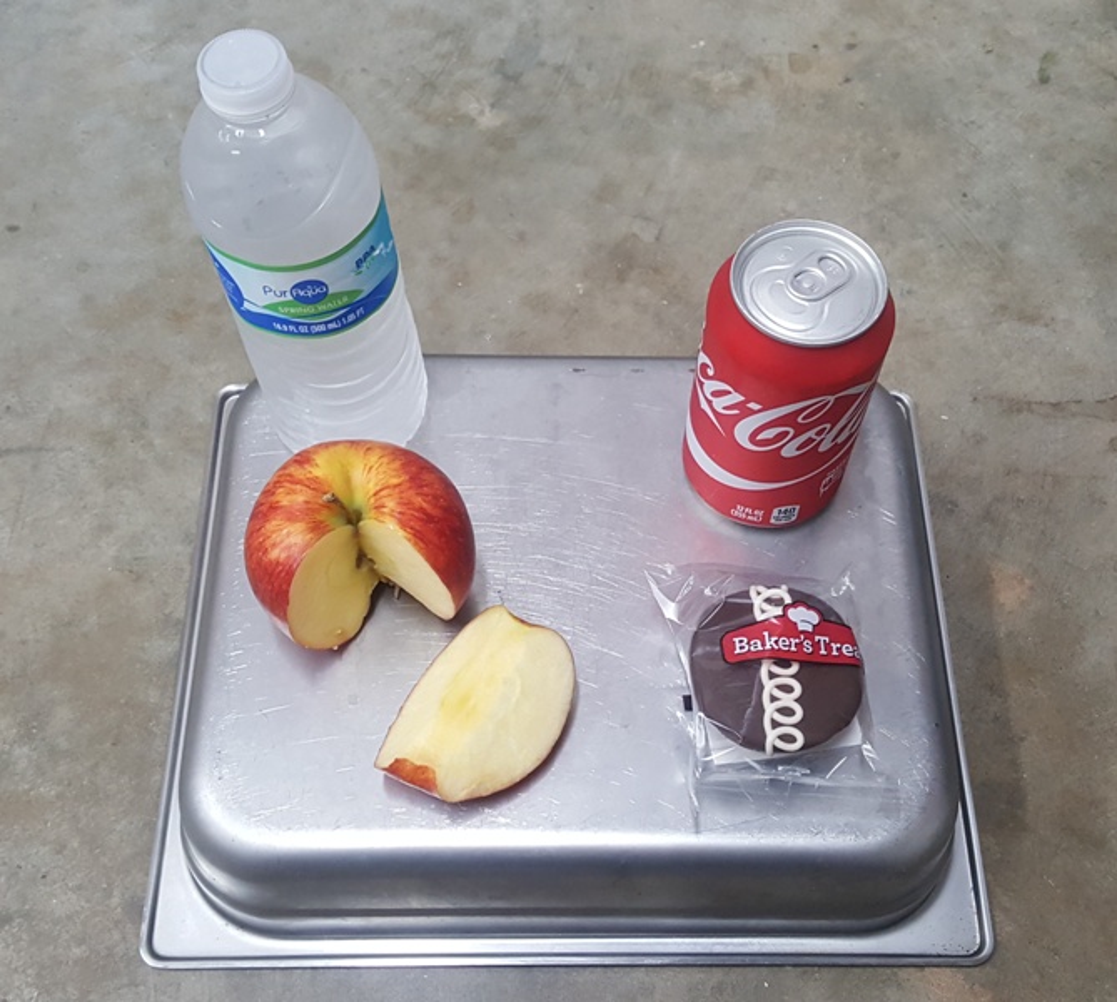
gripper opening for the coca-cola can at pixel (787, 373):
0.060 m
the metal tray at pixel (623, 745) width (real):
0.285 m
true width of the clear plastic wrapper at pixel (770, 677):
0.092 m
